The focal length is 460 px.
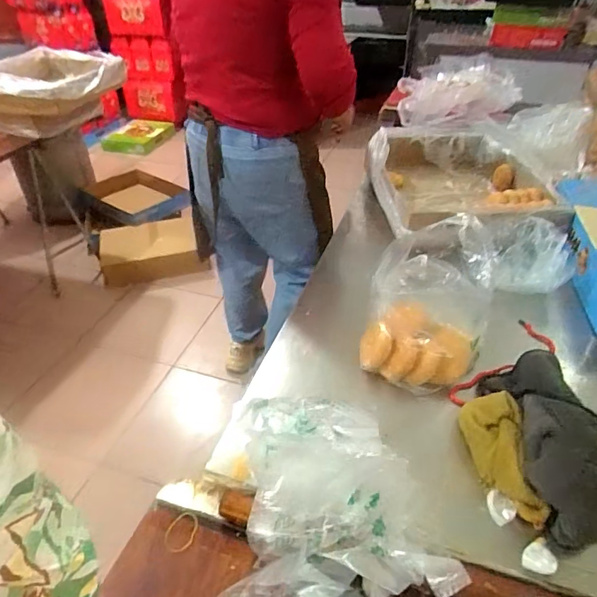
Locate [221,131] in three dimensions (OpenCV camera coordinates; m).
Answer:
(-0.170, -0.370, 1.008)

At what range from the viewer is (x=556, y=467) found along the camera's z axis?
0.472 meters

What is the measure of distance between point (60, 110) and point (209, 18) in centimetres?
85.2

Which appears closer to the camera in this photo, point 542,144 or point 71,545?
point 71,545

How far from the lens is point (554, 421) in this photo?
49.6cm

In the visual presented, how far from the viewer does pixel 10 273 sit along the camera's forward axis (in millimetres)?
1949

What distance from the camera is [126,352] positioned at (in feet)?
5.127

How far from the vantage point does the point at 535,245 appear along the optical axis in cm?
76.3

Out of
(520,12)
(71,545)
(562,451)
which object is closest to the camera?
(71,545)

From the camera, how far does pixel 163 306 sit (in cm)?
179.8

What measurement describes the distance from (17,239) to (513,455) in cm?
258.0

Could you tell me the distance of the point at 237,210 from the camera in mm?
1065

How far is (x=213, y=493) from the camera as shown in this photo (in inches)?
21.61

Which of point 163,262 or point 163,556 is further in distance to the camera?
point 163,262

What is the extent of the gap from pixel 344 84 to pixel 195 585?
85.1cm

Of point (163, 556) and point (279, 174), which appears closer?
point (163, 556)

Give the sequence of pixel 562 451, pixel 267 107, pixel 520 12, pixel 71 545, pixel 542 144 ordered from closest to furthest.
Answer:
pixel 71 545
pixel 562 451
pixel 267 107
pixel 542 144
pixel 520 12

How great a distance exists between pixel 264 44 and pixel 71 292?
1504 mm

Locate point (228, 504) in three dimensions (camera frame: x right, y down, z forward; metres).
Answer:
(-0.079, 0.235, 0.519)

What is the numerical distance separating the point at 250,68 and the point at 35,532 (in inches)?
35.02

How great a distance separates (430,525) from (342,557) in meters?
0.095

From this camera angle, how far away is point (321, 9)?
78.2cm

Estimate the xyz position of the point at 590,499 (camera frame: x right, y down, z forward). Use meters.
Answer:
(0.293, 0.201, 0.456)
